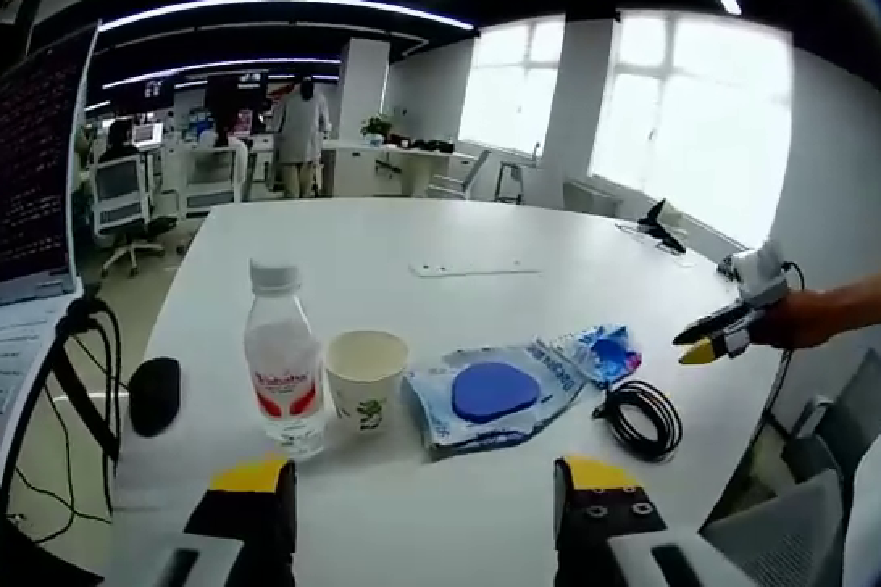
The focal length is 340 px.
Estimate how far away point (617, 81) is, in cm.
215.2
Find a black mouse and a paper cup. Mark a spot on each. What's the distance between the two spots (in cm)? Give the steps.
Black mouse: at (155, 378), depth: about 27.1 cm
Paper cup: at (363, 358), depth: about 29.7 cm
Difference across the image: about 23.3 cm
Depth difference = 29.7 - 27.1 = 2.6 cm
Total distance = sqrt(difference across the image^2 + depth difference^2) = sqrt(23.3^2 + 2.6^2) = 23.4 cm
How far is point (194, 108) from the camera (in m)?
3.935
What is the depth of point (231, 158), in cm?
203.6
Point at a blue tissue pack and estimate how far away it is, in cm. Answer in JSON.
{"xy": [536, 379], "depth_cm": 39.4}
